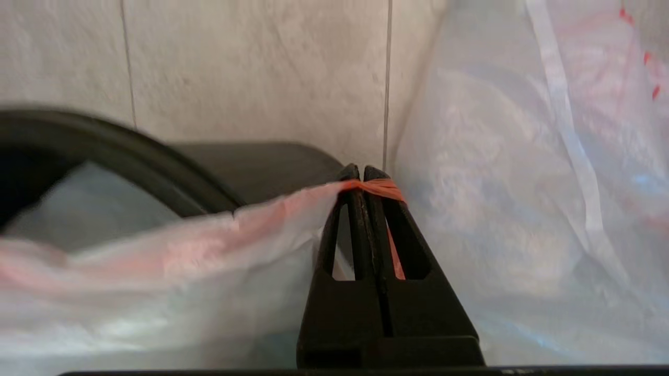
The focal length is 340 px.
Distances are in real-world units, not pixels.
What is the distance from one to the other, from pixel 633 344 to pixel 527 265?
0.230 ft

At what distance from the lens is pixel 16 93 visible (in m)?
0.431

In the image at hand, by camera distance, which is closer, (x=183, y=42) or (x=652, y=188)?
(x=652, y=188)

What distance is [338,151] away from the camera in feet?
1.137

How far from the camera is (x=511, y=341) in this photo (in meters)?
0.240

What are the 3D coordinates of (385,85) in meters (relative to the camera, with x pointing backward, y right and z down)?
(-0.318, 0.046, -0.097)

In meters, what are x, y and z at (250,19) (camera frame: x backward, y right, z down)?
(-0.336, -0.086, -0.170)

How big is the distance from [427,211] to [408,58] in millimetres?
142

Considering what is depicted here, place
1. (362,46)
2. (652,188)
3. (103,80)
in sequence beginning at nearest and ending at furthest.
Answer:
(652,188) < (362,46) < (103,80)

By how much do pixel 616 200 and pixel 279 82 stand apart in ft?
0.973

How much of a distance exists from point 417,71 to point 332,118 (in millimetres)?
93

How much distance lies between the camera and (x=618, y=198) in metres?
0.214

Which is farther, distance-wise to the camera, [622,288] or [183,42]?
[183,42]

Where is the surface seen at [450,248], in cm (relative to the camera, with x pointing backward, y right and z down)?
(-26.7, 9.1, 4.8)

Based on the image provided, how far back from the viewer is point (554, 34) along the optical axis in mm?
214

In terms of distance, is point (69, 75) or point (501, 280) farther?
point (69, 75)

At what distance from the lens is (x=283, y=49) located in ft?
1.100

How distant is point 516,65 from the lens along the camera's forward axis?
0.754ft

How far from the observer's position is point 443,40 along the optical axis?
273mm

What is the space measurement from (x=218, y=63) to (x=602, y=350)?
1.333ft

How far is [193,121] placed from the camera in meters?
0.384

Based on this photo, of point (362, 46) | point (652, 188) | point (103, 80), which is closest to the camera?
point (652, 188)

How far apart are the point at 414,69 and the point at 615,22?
143mm
